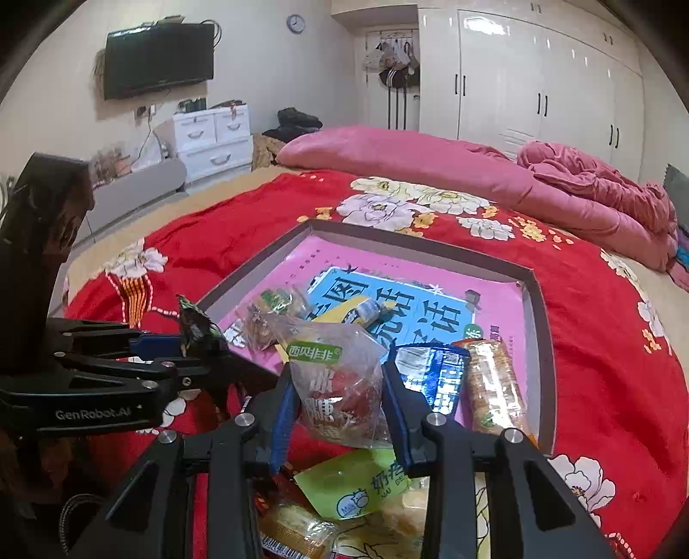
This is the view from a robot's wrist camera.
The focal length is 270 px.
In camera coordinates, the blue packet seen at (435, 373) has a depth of 0.163 m.
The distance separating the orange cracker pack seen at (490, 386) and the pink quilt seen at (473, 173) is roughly 0.588 m.
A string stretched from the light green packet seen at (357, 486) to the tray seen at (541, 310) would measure 0.230 m.
